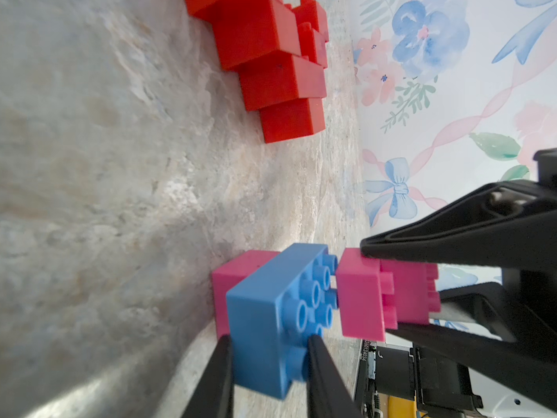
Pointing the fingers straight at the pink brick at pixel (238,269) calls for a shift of 14mm left and 11mm up.
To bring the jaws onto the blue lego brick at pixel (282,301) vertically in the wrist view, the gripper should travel 23mm up.
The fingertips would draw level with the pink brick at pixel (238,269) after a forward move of 25mm.
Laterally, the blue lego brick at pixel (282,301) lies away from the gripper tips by 4mm right.
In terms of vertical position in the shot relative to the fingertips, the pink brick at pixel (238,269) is further up.
